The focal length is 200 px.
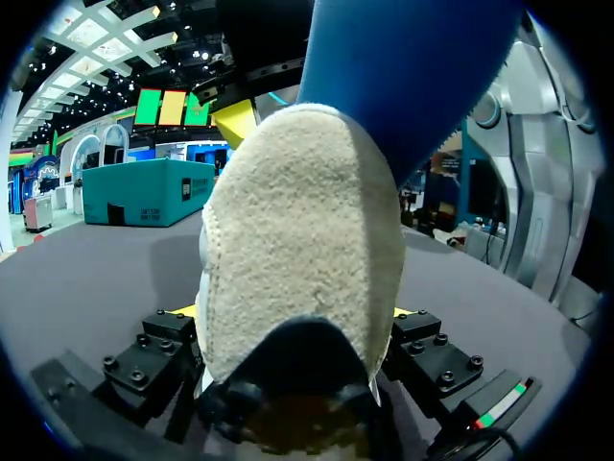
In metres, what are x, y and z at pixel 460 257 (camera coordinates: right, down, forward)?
(0.310, 0.056, 0.297)

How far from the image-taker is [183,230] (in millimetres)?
354

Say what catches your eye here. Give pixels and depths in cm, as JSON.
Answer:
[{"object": "shoe", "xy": [297, 240], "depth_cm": 5.9}]

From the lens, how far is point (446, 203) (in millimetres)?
3028

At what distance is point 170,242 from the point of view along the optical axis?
0.282 m

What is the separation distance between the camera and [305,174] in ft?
0.198

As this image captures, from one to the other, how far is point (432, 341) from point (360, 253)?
0.203ft

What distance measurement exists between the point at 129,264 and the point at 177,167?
0.857ft

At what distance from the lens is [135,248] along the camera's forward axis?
9.44 inches

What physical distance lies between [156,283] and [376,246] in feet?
0.680

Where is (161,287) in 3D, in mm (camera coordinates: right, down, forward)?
(-137, 59, 162)

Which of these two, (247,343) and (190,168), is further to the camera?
(190,168)

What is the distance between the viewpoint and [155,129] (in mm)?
3904

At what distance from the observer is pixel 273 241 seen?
5.9cm

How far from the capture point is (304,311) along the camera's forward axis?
0.183ft

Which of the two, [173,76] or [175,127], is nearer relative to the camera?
[173,76]

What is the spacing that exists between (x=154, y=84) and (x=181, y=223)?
5505mm

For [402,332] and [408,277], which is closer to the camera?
[402,332]
